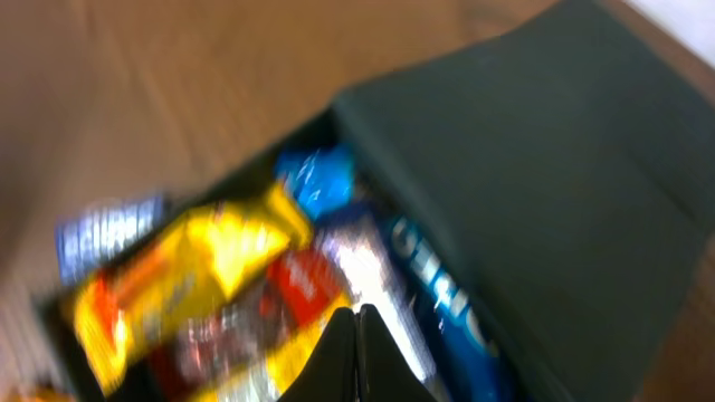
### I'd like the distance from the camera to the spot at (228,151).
~27.2 centimetres.

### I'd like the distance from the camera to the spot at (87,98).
~28.7 centimetres.

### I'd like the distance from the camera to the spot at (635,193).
~23.3 centimetres.

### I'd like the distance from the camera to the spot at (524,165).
~20.9 centimetres.

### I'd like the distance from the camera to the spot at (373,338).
~7.5 centimetres.

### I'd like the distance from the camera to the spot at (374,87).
~19.8 centimetres.

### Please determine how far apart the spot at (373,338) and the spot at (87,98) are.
~32.3 centimetres.

